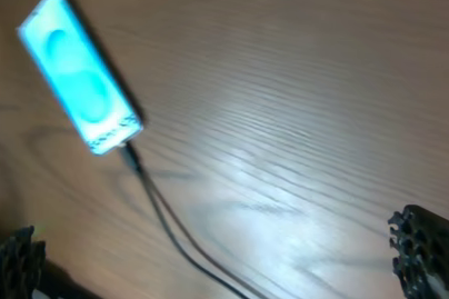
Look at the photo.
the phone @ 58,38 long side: 5.8 inches.
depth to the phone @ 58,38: 12.7 inches.
